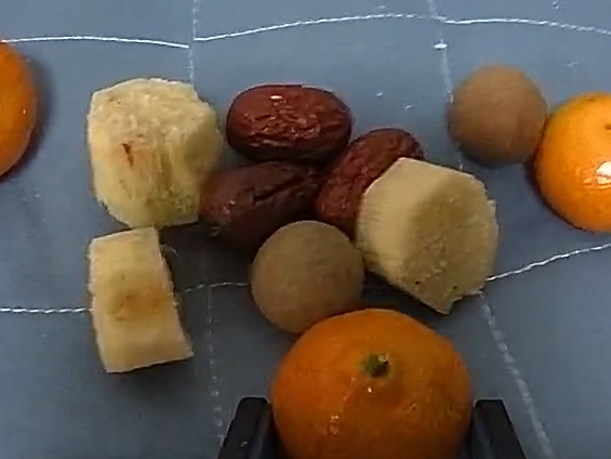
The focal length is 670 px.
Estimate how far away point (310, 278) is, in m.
0.124
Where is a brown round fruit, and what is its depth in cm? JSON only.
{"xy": [496, 115], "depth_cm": 14.8}
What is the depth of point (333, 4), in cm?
17.0
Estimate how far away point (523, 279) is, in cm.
14.6
